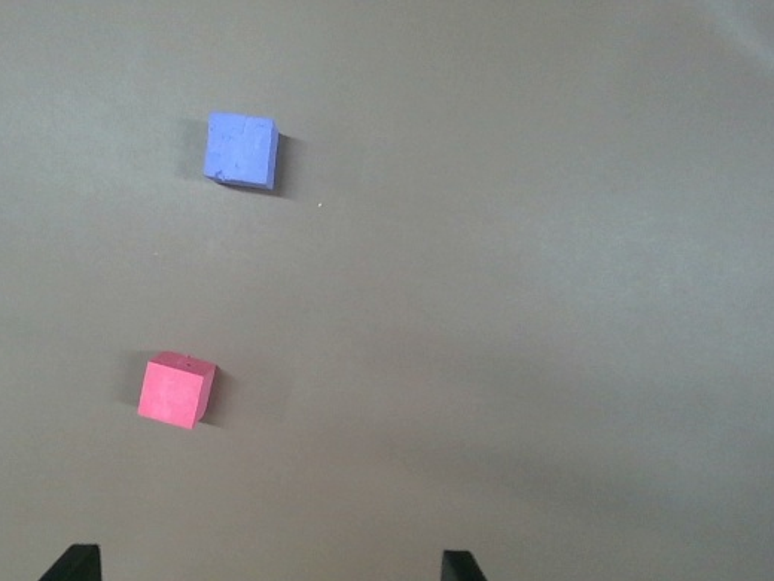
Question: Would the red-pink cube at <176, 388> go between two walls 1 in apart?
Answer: no

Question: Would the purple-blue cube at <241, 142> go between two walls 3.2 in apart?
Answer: yes

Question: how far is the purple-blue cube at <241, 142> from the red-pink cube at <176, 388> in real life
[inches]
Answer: It comes to 9.8 in.

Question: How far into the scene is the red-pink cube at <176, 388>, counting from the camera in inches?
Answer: Approximately 23.3 in.

